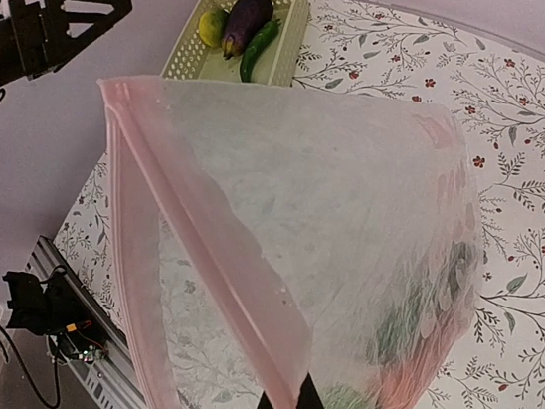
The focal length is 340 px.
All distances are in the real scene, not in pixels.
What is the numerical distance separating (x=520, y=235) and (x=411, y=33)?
360mm

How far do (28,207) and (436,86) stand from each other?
776 mm

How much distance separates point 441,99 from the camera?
1.393ft

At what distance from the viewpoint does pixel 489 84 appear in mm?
405

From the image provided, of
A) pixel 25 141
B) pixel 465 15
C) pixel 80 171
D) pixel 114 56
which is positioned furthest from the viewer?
pixel 80 171

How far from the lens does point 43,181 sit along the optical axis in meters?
0.58

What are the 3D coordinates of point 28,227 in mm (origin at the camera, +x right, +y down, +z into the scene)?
(-520, 48, 592)

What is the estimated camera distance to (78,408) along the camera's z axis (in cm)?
45.4

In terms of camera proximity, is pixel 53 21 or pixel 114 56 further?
pixel 114 56

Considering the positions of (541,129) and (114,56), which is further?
(114,56)

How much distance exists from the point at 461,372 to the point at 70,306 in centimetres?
58.8

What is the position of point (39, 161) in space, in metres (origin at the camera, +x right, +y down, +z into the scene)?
(-0.463, -0.085, 0.560)

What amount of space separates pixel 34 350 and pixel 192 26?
71.7 cm

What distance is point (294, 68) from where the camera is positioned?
20.67 inches

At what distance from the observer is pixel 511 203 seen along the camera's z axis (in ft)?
1.14

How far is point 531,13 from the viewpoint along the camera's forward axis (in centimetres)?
35.3

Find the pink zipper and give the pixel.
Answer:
(234,289)

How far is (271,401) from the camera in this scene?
0.233ft
